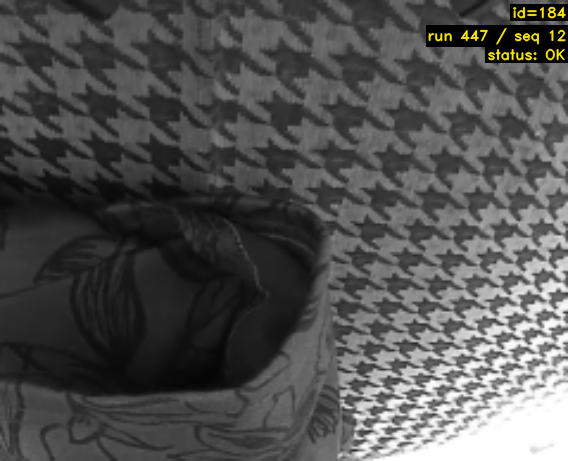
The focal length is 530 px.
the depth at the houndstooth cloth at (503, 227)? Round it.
26 cm
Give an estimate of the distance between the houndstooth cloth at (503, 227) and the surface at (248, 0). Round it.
18 cm
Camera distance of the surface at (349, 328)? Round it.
31 cm
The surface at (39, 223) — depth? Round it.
18 cm
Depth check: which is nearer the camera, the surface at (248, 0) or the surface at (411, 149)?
the surface at (248, 0)
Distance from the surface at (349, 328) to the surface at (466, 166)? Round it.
13 cm
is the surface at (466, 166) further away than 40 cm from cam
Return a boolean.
false
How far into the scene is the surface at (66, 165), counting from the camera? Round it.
21 cm
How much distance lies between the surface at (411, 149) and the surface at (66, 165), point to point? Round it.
14 cm
